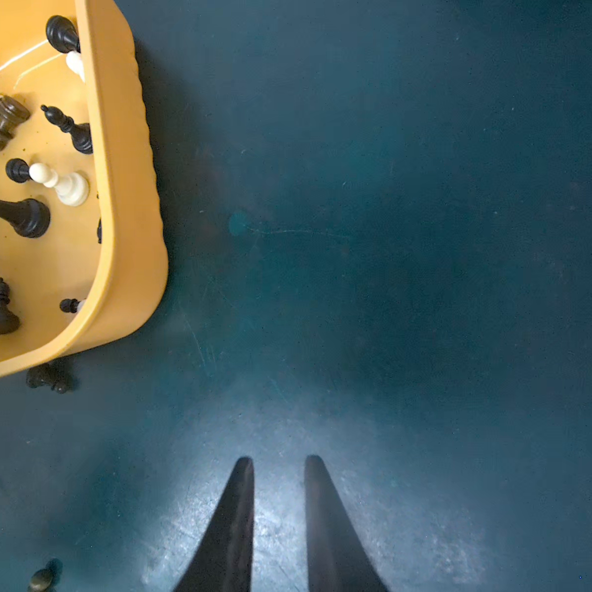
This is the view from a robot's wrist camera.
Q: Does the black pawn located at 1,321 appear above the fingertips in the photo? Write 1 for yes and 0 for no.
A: 1
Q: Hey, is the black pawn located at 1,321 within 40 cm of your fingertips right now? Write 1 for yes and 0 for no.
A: 1
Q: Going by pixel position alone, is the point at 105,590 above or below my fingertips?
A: below
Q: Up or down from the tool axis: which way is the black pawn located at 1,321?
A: down
